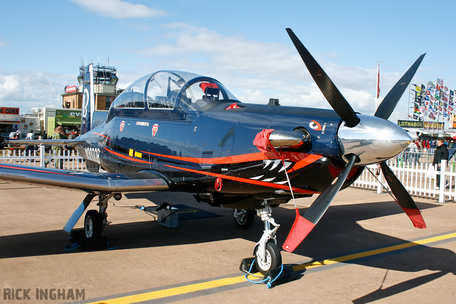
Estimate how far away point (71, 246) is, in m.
5.727
